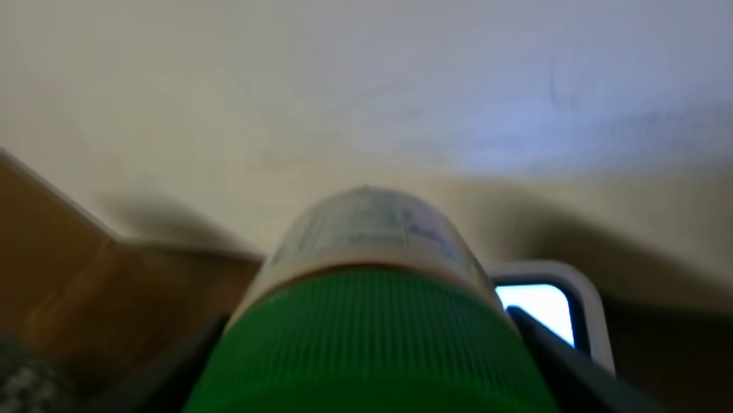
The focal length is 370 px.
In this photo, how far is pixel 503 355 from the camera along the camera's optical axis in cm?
6.4

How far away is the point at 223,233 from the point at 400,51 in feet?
1.161

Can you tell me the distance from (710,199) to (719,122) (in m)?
0.040

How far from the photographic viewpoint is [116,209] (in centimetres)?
61.3

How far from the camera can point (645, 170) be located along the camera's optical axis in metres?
0.163

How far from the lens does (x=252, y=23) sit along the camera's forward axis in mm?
199

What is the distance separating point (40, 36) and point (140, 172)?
163 millimetres

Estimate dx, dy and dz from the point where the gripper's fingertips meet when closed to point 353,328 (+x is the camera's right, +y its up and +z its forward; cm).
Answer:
(-0.1, 1.5, -3.5)

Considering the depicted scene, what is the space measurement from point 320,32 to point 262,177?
15.4cm

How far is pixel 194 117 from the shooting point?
291 mm

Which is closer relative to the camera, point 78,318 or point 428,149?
point 428,149

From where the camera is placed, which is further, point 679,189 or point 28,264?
point 28,264

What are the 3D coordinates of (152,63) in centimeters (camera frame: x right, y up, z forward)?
(-15.1, 10.1, 26.5)

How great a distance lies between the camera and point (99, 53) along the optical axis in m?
0.285

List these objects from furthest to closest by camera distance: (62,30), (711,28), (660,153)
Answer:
(62,30), (660,153), (711,28)

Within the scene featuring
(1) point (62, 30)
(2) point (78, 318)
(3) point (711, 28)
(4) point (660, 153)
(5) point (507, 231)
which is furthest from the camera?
(2) point (78, 318)

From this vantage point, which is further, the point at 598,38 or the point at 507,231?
the point at 507,231

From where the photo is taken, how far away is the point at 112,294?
1.954 feet

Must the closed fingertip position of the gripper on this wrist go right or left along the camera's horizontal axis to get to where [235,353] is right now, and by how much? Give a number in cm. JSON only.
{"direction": "left", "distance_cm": 2.2}

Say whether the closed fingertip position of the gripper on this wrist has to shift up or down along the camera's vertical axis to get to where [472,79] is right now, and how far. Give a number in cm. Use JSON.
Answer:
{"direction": "up", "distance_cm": 9.1}

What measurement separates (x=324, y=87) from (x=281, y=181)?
0.373 ft

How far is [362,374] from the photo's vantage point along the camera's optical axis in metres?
0.054

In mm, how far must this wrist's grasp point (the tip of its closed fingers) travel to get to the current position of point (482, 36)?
129

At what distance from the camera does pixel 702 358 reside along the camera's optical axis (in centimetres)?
20.4

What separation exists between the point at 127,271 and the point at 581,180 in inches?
27.09

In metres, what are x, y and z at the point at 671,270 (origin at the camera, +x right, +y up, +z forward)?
(0.166, -0.035, 0.197)

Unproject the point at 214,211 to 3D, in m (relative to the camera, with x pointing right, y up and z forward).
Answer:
(-0.166, -0.008, 0.416)
